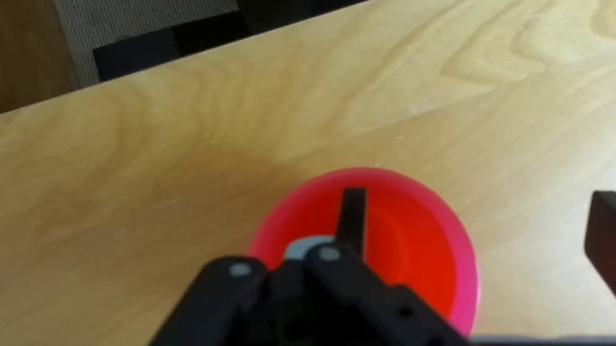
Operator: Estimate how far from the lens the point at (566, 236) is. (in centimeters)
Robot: 27.3
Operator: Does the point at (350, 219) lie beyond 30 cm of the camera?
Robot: No
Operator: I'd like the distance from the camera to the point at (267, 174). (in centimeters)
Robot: 28.0
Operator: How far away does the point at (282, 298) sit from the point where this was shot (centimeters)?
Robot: 11.5
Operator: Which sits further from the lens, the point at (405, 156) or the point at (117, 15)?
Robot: point at (117, 15)
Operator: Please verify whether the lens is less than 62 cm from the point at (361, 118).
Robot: Yes
